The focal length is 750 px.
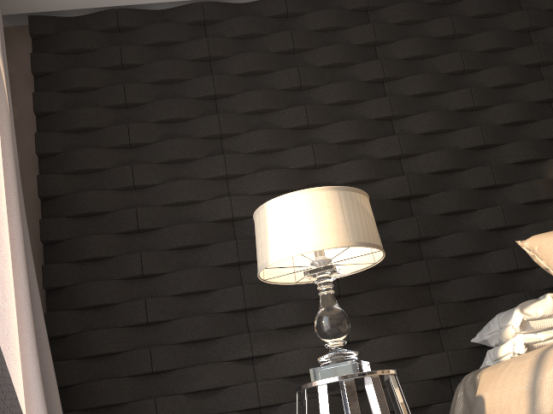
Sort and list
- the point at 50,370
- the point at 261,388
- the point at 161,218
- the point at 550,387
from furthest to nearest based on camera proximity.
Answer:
the point at 161,218, the point at 261,388, the point at 50,370, the point at 550,387

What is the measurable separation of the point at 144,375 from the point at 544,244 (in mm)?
1649

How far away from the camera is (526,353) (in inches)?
98.7

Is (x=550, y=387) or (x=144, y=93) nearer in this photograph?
(x=550, y=387)

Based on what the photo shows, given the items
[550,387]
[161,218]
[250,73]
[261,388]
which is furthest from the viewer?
[250,73]

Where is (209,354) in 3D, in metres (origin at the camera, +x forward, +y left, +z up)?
(3.07, 0.27, -0.60)

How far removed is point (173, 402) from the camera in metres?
2.97

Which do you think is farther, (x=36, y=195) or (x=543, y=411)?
(x=36, y=195)

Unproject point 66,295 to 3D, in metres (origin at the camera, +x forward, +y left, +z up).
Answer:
(3.10, 0.85, -0.36)

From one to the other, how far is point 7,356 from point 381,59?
2.16 metres

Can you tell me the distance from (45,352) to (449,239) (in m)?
1.72

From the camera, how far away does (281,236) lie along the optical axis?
255 centimetres

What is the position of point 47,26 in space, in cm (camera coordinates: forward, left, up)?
(350, 105, 83)

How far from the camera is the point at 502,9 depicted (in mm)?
3699

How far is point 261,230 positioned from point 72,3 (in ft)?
5.18

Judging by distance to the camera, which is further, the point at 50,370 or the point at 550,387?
the point at 50,370

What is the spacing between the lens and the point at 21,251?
2442 mm

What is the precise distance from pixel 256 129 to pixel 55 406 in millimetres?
1461

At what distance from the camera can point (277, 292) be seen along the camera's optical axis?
3.17 meters

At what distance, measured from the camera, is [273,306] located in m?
3.13

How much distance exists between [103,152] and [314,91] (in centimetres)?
99

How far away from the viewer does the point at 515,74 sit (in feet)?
11.7

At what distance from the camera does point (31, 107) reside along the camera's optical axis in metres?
3.44
